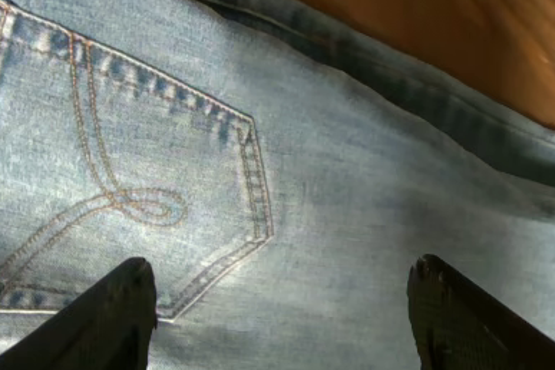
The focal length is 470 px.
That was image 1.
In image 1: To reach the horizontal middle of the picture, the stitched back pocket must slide right.
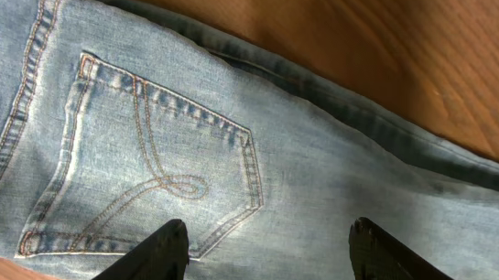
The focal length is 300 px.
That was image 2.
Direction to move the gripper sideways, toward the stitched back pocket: left.
